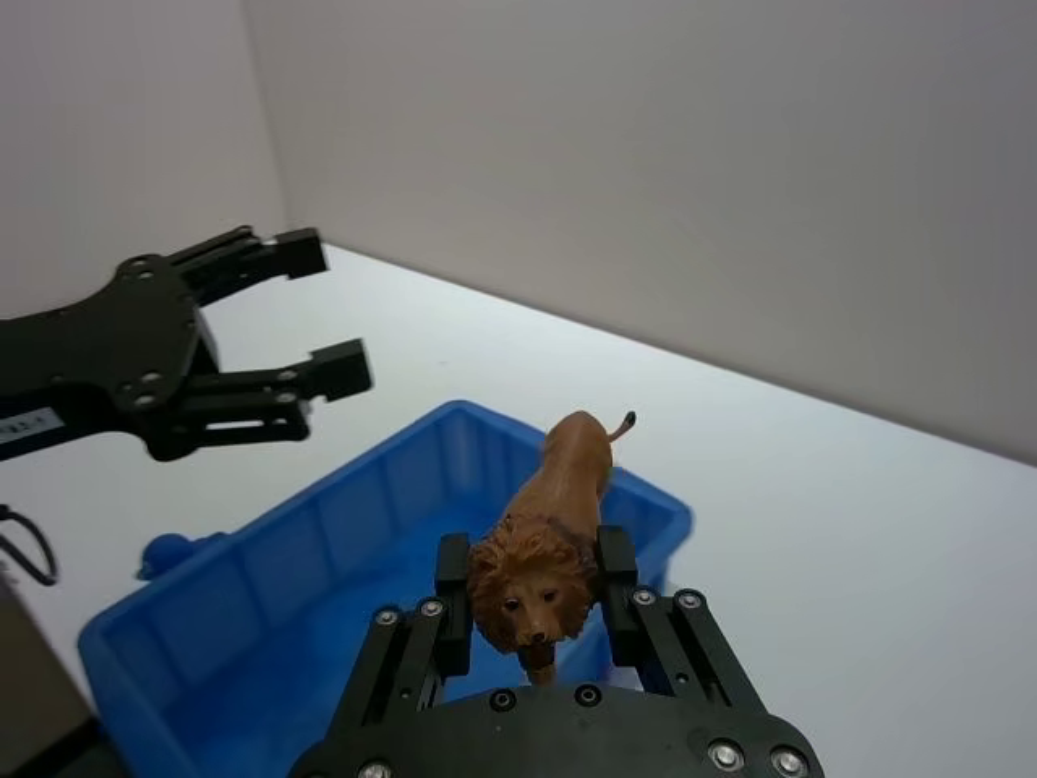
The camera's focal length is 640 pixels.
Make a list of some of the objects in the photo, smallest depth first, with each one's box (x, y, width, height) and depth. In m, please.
1. blue plastic bin: [79, 402, 613, 376], 0.338 m
2. blue toy: [136, 532, 91, 50], 0.355 m

